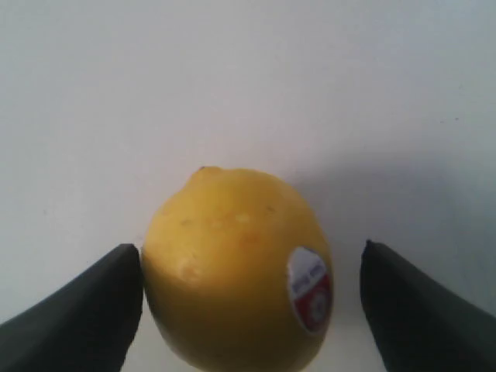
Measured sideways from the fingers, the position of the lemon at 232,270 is 0.005 metres left.
